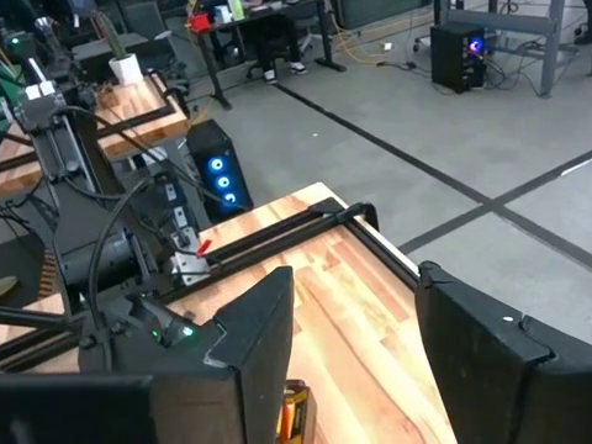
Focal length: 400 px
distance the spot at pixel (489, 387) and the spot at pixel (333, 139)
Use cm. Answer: About 323.0 cm
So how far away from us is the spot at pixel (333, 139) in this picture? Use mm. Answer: About 3212 mm
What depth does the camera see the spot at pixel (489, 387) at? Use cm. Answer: About 6.9 cm
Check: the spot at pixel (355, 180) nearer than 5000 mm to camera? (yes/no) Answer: Yes
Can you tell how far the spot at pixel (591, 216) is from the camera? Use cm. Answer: About 188.8 cm
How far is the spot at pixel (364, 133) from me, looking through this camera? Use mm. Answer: About 3209 mm
